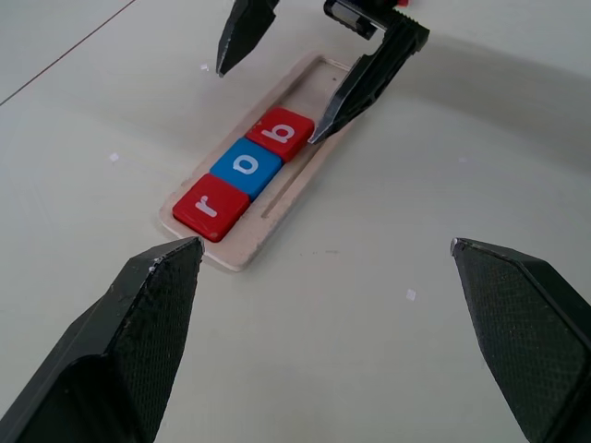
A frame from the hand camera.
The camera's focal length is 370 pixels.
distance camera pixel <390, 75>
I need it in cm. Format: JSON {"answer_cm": 18.6}
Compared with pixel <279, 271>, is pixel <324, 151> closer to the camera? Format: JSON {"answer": false}
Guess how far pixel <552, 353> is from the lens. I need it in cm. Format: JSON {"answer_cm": 6.4}
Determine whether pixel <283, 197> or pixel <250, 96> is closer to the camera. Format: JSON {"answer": "pixel <283, 197>"}
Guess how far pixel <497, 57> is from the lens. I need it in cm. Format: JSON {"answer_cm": 26.3}
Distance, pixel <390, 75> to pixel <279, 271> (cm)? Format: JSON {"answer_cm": 11.6}
